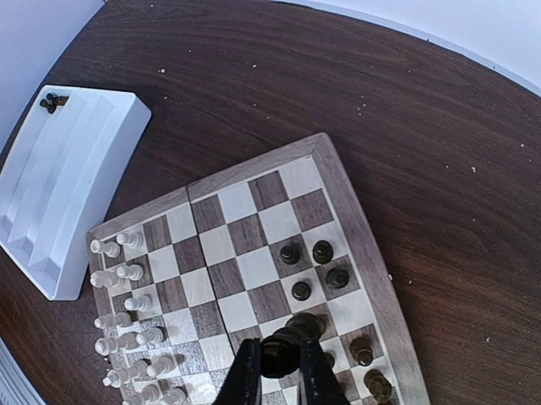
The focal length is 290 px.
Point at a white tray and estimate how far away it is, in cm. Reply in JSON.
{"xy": [68, 158], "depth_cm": 30.8}
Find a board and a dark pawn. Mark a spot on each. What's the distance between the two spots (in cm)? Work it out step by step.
Board: pixel (218, 282), depth: about 23.9 cm
Dark pawn: pixel (322, 252), depth: about 22.1 cm
Gap across the image: about 9.1 cm
Depth gap = 23.9 - 22.1 = 1.8 cm
Distance = sqrt(gap across the image^2 + depth gap^2) = sqrt(9.1^2 + 1.8^2) = 9.3 cm
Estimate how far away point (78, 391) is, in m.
0.25
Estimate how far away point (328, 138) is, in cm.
25.8
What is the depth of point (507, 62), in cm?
26.7
